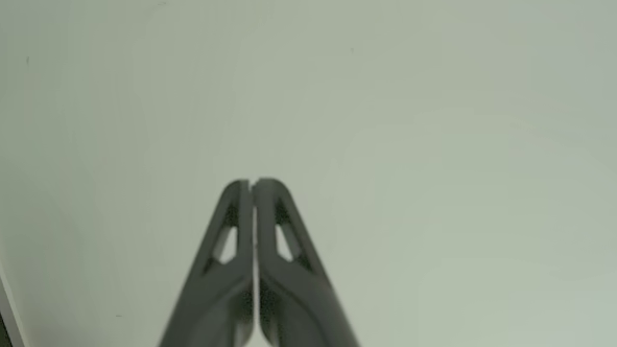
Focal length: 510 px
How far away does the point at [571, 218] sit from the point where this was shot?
From the lens, the point at [571, 218] is about 81.6 centimeters away.
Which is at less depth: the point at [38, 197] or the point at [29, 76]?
For the point at [38, 197] versus the point at [29, 76], closer to the camera is the point at [29, 76].
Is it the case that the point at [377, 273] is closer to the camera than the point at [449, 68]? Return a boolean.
False
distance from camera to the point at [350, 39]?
In camera coordinates, the point at [350, 39] has a depth of 63.8 centimeters.
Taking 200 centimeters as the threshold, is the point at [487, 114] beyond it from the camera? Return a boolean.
False
